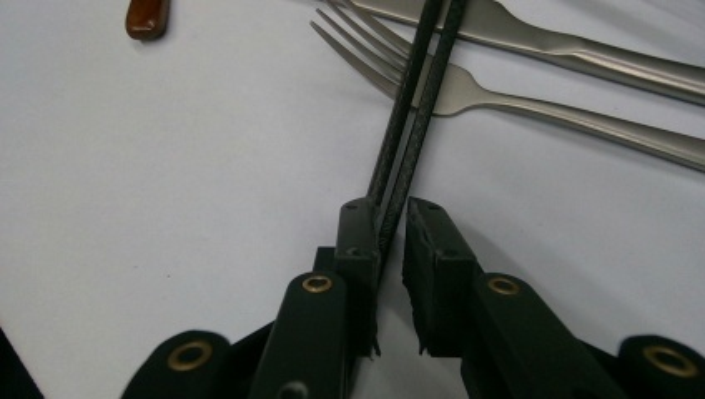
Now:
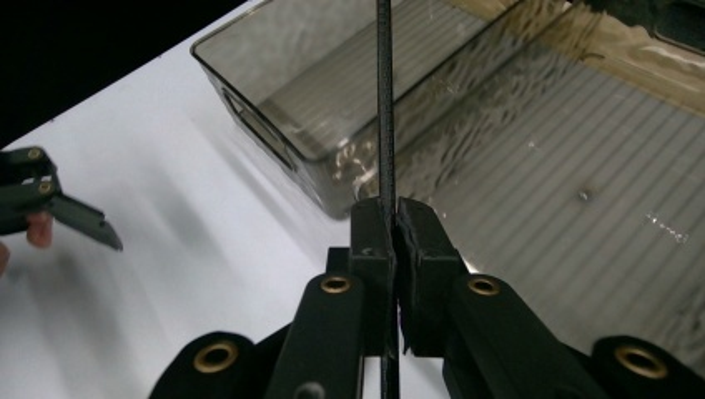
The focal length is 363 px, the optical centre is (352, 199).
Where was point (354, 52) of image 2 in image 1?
out of view
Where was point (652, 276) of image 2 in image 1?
out of view
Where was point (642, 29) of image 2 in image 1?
out of view
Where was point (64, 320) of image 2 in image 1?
out of view
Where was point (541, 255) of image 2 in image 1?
out of view
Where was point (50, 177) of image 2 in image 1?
moved
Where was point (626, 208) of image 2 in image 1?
out of view
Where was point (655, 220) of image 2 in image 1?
out of view
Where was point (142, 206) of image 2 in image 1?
out of view
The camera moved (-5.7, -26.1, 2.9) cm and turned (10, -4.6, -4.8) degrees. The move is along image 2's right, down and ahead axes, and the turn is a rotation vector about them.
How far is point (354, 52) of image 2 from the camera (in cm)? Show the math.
Same point in image 1: out of view, so can't triangulate
Estimated depth ≈ 34.9 cm
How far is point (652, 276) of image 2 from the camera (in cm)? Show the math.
Same point in image 1: out of view, so can't triangulate
Estimated depth ≈ 20.9 cm
